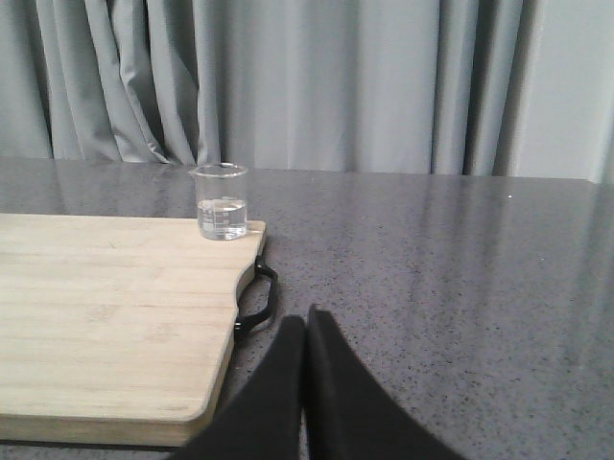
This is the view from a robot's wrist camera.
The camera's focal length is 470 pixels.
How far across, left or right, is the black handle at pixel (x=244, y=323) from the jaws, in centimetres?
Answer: left: 4.0cm
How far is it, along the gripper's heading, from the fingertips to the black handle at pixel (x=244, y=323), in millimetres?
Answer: 158mm
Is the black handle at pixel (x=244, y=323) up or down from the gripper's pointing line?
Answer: down
